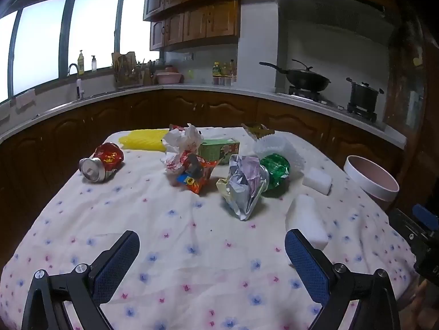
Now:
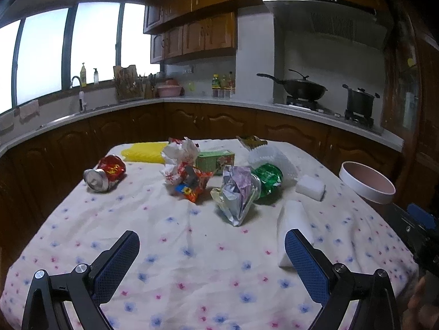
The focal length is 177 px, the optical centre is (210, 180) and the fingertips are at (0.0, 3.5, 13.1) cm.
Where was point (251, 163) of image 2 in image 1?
[258, 153]
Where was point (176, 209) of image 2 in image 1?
[178, 201]
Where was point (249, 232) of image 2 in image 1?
[257, 227]
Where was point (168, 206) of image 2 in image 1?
[170, 198]
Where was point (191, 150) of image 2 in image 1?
[194, 137]
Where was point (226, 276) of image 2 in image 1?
[234, 277]
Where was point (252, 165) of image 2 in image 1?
[258, 155]
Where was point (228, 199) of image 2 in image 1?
[235, 192]
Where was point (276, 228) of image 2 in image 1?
[285, 223]
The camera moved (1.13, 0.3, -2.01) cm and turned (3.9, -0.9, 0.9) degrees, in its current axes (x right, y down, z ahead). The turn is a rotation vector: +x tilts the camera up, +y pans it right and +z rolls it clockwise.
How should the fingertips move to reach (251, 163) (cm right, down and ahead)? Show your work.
Match in image 1: (258, 153)
Lens distortion: small
With the camera's turn undone = (258, 153) rotated by (-3.9, 0.9, -0.9) degrees = (260, 164)
Disparity in x = 260 − 251 = 9 px, too small to triangulate
Estimated depth ≈ 33.0 cm
Right of the camera ≈ 7.8 cm
Down from the camera ≈ -3.2 cm
Offset = (right, down, depth) − fingertips = (7.8, -3.2, 33.0) − (0.0, 3.5, 13.1) = (7.8, -6.7, 19.9) cm
Between the fingers? no
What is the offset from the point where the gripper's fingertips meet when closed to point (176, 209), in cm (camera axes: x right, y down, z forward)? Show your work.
Match in image 1: (178, 201)
Lens distortion: small
With the camera's turn undone = (178, 201) rotated by (-3.9, 0.9, -0.9) degrees = (181, 214)
Disparity in x = 181 − 176 = 5 px, too small to triangulate
Estimated depth ≈ 27.5 cm
Right of the camera ≈ -5.5 cm
Down from the camera ≈ 4.6 cm
Offset = (right, down, depth) − fingertips = (-5.5, 4.6, 27.5) − (0.0, 3.5, 13.1) = (-5.5, 1.1, 14.4) cm
Between the fingers? no
